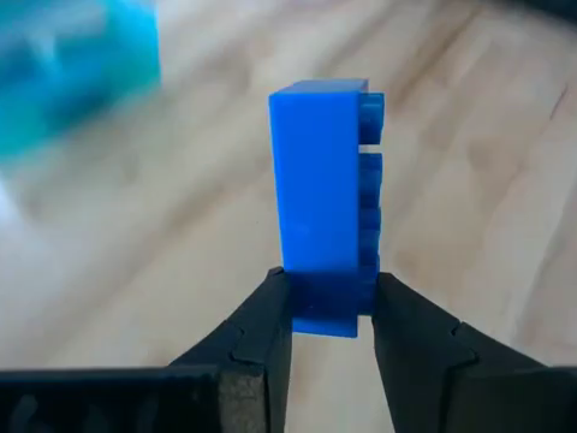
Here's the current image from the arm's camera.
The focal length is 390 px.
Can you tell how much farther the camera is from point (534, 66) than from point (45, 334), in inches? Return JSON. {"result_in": 6.4}
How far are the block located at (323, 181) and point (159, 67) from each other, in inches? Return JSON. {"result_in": 13.4}
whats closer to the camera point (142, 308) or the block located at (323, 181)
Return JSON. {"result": "block located at (323, 181)"}
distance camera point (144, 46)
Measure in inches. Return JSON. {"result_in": 13.8}
